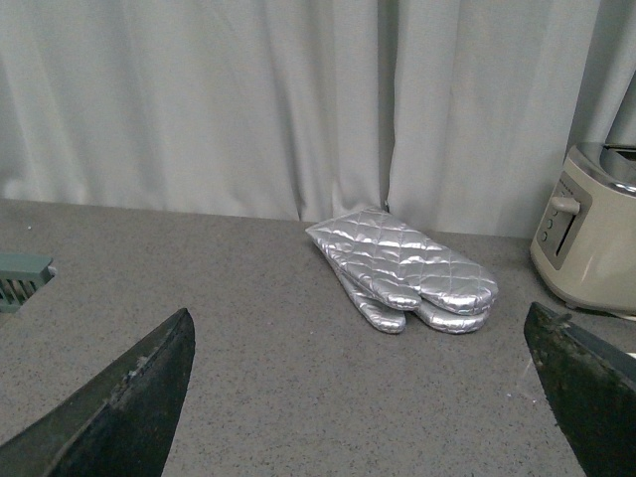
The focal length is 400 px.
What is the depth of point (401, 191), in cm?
64.8
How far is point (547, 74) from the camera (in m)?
0.53
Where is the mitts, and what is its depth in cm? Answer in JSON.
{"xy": [403, 269], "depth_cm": 54.8}
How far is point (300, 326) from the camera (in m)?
0.49
